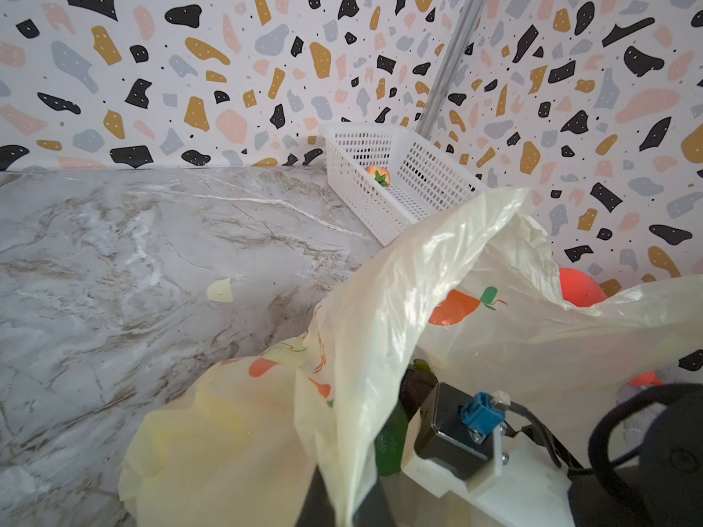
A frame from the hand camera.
- Can you estimate how far the spot at pixel column 615, row 214 is from the spot at pixel column 105, row 240?
Options: 0.829 metres | 1.244 metres
- 0.829 metres
- I'd like to know the distance between the spot at pixel column 403, row 19 and the spot at pixel column 632, row 202.
Options: 1.067 metres | 0.542 metres
- 0.542 metres
- Now determine: the spot at pixel column 628, row 239 or the spot at pixel column 39, row 503, which is farther from the camera?
Options: the spot at pixel column 39, row 503 | the spot at pixel column 628, row 239
- the spot at pixel column 628, row 239
